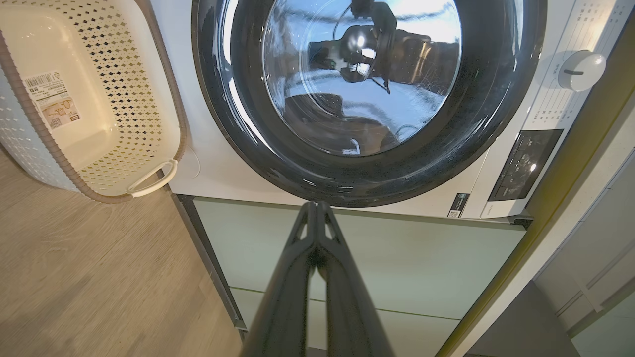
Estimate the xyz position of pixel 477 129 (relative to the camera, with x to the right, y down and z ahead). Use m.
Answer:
(0.244, -0.066, 0.360)

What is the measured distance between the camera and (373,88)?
1.307 ft

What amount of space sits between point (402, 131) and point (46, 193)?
1.956ft

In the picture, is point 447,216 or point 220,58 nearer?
point 220,58

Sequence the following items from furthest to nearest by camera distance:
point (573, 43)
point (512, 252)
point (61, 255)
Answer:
point (512, 252) > point (61, 255) > point (573, 43)

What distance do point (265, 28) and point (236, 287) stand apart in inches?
31.94

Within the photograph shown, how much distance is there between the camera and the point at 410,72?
376 mm

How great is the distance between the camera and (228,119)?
415 millimetres

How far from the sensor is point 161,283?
638 millimetres

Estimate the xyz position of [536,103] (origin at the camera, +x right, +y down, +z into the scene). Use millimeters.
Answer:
(343, -108, 362)

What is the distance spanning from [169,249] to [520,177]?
0.84 meters

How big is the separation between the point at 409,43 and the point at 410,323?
811 mm

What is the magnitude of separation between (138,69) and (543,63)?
65.4cm

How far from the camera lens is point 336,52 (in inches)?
14.99

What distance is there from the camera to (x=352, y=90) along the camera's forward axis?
0.41 m

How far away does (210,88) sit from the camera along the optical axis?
0.39m

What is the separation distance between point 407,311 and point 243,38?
0.83 meters

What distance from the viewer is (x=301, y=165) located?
0.45 meters

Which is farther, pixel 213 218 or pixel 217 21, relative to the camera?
pixel 213 218

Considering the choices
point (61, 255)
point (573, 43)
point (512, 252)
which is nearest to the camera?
point (573, 43)

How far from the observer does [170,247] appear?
26.21 inches

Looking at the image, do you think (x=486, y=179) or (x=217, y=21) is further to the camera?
(x=486, y=179)

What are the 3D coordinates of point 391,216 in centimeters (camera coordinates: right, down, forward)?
(16.3, 9.5, 52.7)
